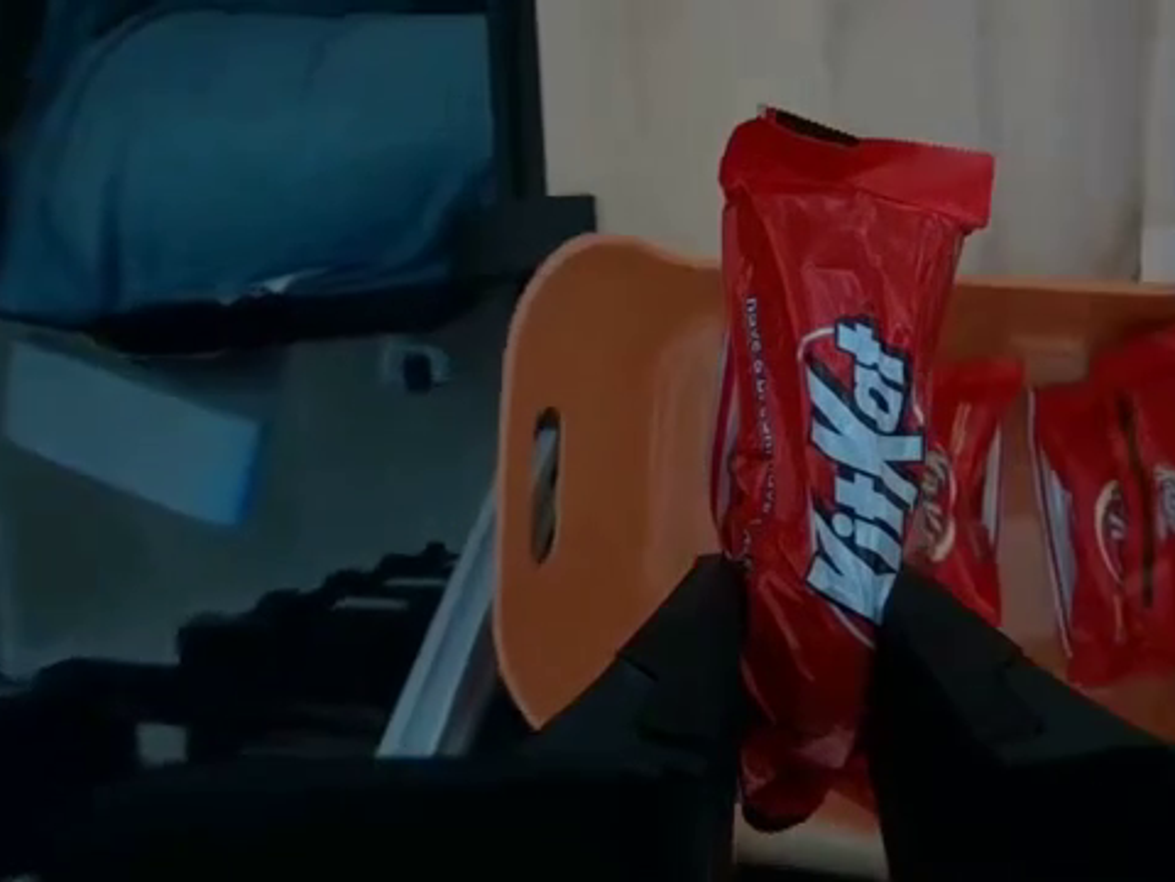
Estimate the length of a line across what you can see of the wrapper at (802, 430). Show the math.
Real span ~ 6.7 cm
Edges: (748, 692), (864, 140)
Span in the image = sqrt((864 - 748)**2 + (692 - 140)**2) = 564 px
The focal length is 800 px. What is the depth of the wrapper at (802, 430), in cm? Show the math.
Depth = focal length * real span / span in the image = 800 * 6.7 / 564 = 9.5 cm
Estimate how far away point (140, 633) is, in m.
0.980
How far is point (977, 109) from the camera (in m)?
0.242
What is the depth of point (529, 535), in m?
0.235
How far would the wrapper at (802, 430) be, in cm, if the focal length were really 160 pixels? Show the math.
Depth = focal length * real span / span in the image = 160 * 6.7 / 564 = 1.9 cm
